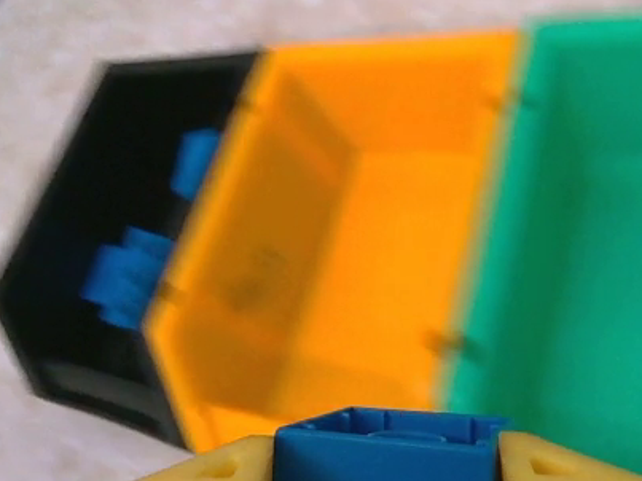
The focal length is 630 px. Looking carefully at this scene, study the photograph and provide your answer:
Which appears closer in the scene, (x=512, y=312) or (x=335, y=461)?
(x=335, y=461)

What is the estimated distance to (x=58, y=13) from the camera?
586mm

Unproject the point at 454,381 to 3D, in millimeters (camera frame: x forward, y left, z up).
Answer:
(178, -39, -41)

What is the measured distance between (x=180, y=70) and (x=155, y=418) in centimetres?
16.9

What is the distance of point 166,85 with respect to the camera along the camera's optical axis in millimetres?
341

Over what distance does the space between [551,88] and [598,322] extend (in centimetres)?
9.3

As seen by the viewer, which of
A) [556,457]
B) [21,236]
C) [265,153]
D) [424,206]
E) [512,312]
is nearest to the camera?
[556,457]

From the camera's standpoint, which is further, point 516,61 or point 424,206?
point 424,206

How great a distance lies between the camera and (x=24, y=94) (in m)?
0.553

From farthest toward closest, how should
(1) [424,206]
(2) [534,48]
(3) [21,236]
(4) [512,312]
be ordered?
(3) [21,236] → (1) [424,206] → (2) [534,48] → (4) [512,312]

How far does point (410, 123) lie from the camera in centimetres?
29.7

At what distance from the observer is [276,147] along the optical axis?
0.285 meters

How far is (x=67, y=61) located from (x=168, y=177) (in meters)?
0.221

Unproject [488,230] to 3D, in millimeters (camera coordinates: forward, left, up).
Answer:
(194, -53, 3)

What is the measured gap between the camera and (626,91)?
22.6 centimetres

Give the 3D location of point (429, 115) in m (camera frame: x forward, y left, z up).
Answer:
(0.287, -0.050, 0.058)

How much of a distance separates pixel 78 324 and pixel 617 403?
0.274 metres

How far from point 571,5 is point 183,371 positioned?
26.0cm

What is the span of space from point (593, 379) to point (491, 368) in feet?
0.244

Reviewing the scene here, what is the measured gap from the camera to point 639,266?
24.0 cm

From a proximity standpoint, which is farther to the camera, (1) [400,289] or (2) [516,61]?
(1) [400,289]

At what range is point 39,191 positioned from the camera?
1.099 ft

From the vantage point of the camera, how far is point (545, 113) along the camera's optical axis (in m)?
0.216
